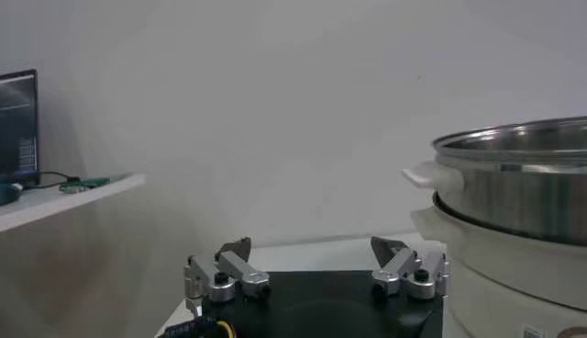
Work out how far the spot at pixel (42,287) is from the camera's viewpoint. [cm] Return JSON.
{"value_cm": 80.7}
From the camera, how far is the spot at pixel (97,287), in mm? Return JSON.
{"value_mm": 788}
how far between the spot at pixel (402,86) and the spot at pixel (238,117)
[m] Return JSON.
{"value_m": 0.354}
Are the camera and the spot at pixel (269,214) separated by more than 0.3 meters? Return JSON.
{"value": true}
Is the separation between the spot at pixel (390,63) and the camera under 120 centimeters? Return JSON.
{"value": true}
